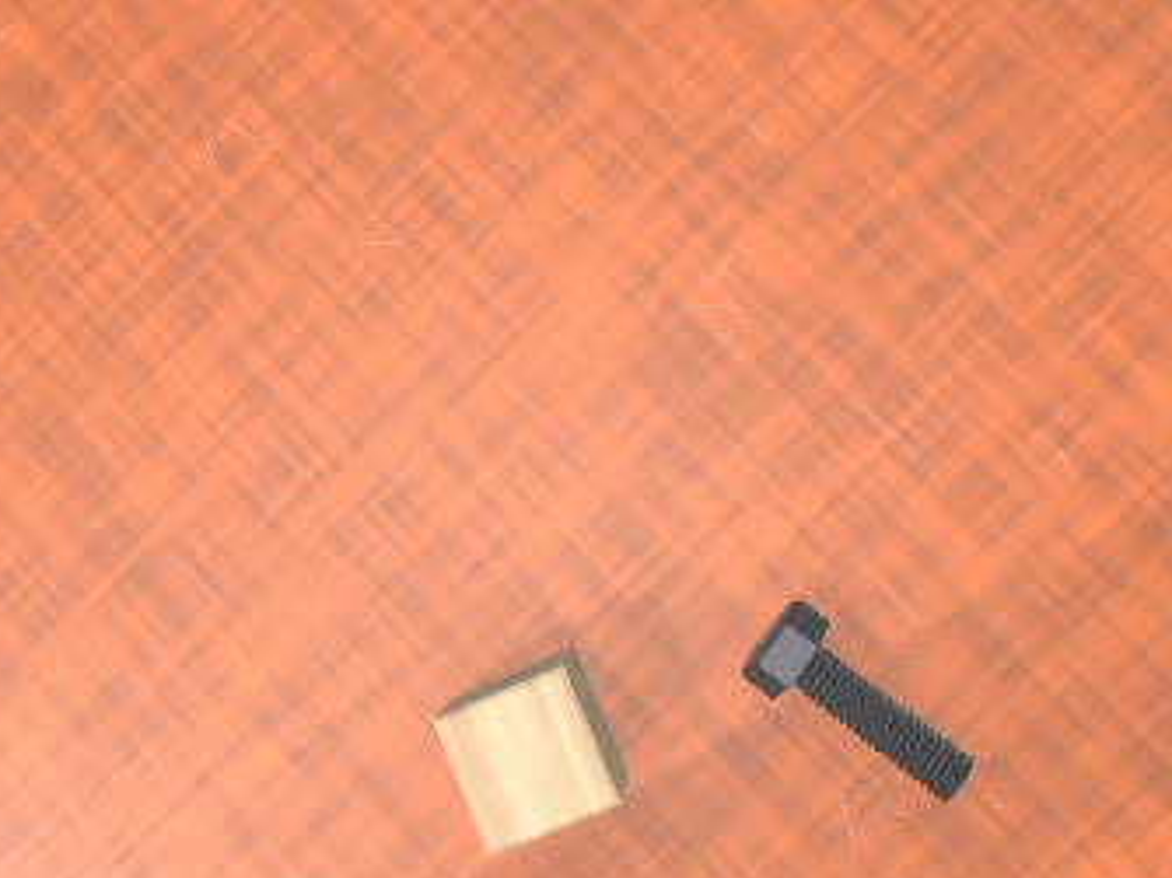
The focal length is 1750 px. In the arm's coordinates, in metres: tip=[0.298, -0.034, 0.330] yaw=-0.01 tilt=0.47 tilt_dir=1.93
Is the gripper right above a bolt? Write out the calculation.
Bolt: pixel (851, 701)
Going straight down, the gripper lands at: (691, 468)
Offset right in the picture: about 0.036 m
Offset up in the picture: about -0.049 m
Picture right, in the arm's axes = (cos(yaw), sin(yaw)) = (cos(-0.01), sin(-0.01)) = (1.000, -0.010)
Picture up, in the arm's axes = (-sin(yaw), cos(yaw)) = (0.010, 1.000)
Move = offset right * picture right + offset up * picture up = 0.036 * (1.000, -0.010) + (-0.049) * (0.010, 1.000) = (0.036, -0.049) m
Goal = tip + move = (0.298, -0.034) + (0.036, -0.049) = (0.334, -0.083) m
Length of the move = sqrt(0.036^2 + (-0.049)^2) = 0.061 m
Lined up (within 0.02 m)? 0.061 >= 0.02, so no
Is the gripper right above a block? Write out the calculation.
Block: pixel (533, 753)
Going straight down, the gripper lands at: (691, 468)
Offset right in the picture: about -0.030 m
Offset up in the picture: about -0.061 m
Picture right, in the arm's axes = (cos(yaw), sin(yaw)) = (cos(-0.01), sin(-0.01)) = (1.000, -0.010)
Picture up, in the arm's axes = (-sin(yaw), cos(yaw)) = (0.010, 1.000)
Move = offset right * picture right + offset up * picture up = -0.030 * (1.000, -0.010) + (-0.061) * (0.010, 1.000) = (-0.031, -0.061) m
Goal = tip + move = (0.298, -0.034) + (-0.031, -0.061) = (0.267, -0.095) m
Length of the move = sqrt((-0.031)^2 + (-0.061)^2) = 0.068 m
Lined up (within 0.02 m)? 0.068 >= 0.02, so no
